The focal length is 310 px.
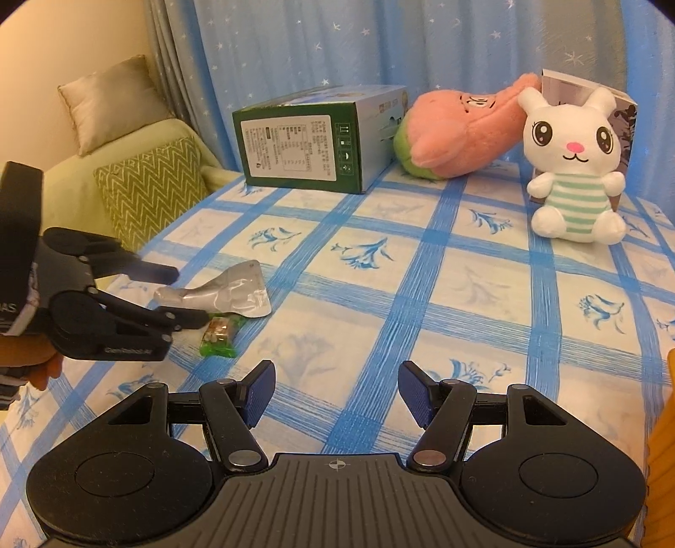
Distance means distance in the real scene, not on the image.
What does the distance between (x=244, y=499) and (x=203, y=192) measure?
3.915 feet

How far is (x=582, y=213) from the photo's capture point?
9.91 inches

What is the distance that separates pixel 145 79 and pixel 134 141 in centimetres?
37.5

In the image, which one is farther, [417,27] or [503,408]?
[417,27]

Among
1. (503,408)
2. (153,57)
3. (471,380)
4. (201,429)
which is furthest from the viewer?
(153,57)

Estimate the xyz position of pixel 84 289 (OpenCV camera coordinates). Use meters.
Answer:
(-0.166, -0.001, 0.162)

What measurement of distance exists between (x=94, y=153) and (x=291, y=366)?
47.31 inches

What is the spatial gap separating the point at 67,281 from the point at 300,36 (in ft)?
2.794

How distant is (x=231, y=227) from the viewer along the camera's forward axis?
382mm

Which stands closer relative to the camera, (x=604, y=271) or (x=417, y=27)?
(x=604, y=271)

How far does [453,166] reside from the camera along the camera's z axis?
1.236ft

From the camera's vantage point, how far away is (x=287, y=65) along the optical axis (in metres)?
0.747

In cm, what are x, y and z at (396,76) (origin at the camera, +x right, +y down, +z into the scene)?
(14.2, -50.1, 60.4)

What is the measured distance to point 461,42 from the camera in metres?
0.453

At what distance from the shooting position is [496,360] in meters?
0.203

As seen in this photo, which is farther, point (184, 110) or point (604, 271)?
point (184, 110)

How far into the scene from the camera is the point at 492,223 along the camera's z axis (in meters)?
0.326

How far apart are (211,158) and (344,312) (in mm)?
1188

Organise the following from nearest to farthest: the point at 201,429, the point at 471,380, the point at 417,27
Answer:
the point at 201,429, the point at 471,380, the point at 417,27

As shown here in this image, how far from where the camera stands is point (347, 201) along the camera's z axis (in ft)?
1.292

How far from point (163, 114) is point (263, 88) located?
524 millimetres

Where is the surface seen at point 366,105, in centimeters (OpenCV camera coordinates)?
(3.9, -23.7, 35.3)

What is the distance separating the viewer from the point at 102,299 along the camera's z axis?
16.8 centimetres
